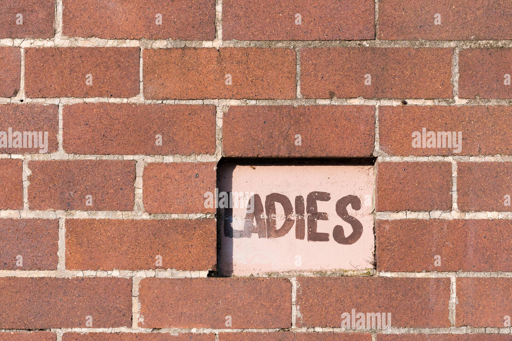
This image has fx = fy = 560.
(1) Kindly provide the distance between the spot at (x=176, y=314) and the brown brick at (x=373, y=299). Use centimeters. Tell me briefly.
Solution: Around 29.8 centimetres.
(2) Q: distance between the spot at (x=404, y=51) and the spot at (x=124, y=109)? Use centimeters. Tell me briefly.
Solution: Just about 42.9 centimetres.
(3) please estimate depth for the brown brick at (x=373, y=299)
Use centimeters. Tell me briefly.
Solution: The brown brick at (x=373, y=299) sits about 84.3 centimetres away.
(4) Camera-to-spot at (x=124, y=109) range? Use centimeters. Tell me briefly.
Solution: 84.3 centimetres.
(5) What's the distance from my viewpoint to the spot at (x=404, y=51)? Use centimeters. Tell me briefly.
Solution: About 84.2 centimetres.
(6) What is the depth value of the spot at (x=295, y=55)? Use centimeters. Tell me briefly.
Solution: The camera is 84.3 centimetres from the spot at (x=295, y=55).
